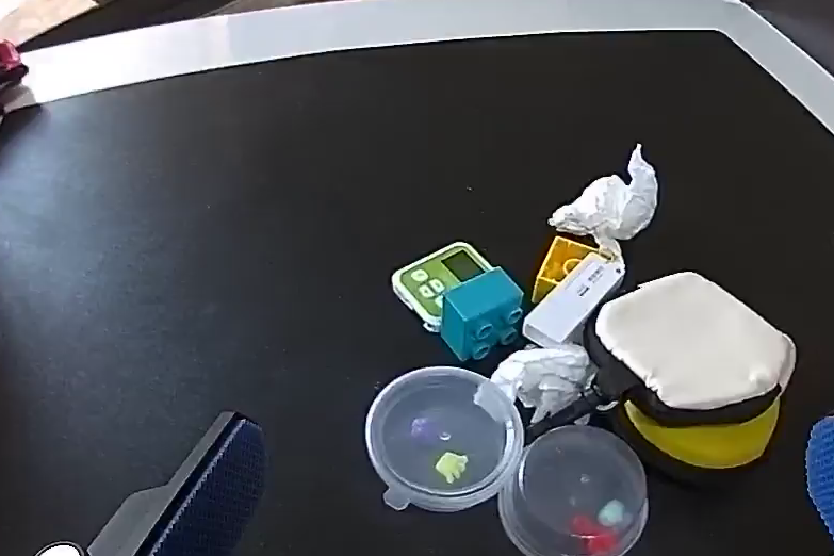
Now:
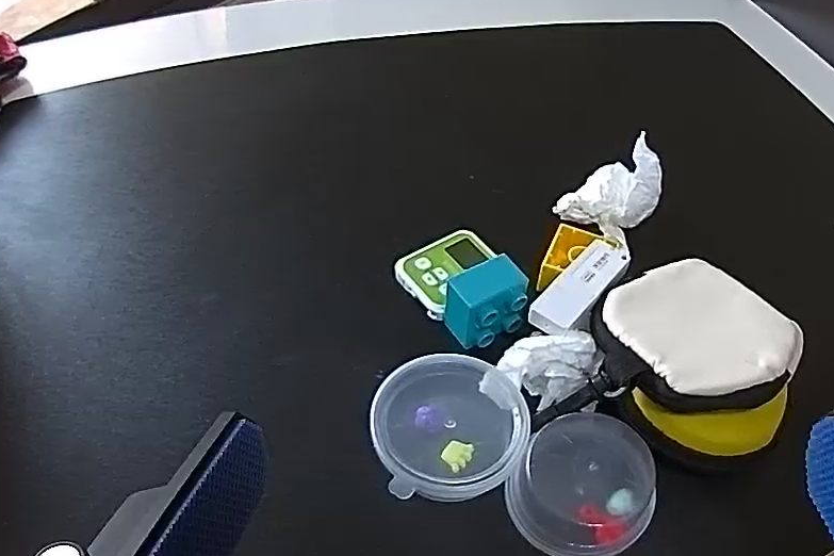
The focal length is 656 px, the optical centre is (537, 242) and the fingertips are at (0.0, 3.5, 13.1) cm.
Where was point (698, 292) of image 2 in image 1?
[691, 306]
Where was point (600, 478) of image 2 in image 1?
[592, 490]
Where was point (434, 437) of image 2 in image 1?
[428, 449]
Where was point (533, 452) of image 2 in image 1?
[526, 463]
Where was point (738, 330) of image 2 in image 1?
[730, 345]
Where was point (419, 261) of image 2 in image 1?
[415, 273]
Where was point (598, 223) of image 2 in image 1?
[593, 235]
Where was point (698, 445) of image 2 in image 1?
[689, 458]
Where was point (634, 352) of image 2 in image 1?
[626, 366]
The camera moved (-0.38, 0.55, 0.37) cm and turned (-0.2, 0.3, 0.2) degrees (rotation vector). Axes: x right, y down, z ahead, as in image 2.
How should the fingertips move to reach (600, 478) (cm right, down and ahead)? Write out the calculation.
Match in image 1: (592, 490)
Lens distortion: small
Without the rotation = (592, 490) rotated by (0.2, -0.3, -0.2) degrees = (589, 487)
Disparity in x = 589 − 600 = -11 px
Pixels from centre = 589 − 537 = 52 px
Depth = (focal length × move right − pixels from centre × move ahead) ÷ disparity = (656 × (-0.38) − 52 × 0.37) ÷ (-11) = (-249.28 − 19.24) ÷ (-11) = -268.52 ÷ (-11) = 24.4 cm
Right of the camera ≈ 2.4 cm
Down from the camera ≈ 9.2 cm
Offset = (right, down, depth) − fingertips = (2.4, 9.2, 24.4) − (0.0, 3.5, 13.1) = (2.4, 5.7, 11.3) cm
If I closed now, would that point be between the fingertips? no
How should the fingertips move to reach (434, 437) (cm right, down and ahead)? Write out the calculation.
Match in image 1: (428, 449)
Lens distortion: too large to triangulate
Depth ≈ 25.2 cm
Right of the camera ≈ -4.1 cm
Down from the camera ≈ 7.8 cm
Offset = (right, down, depth) − fingertips = (-4.1, 7.8, 25.2) − (0.0, 3.5, 13.1) = (-4.1, 4.3, 12.1) cm
If I closed now, would that point be between the fingertips? no
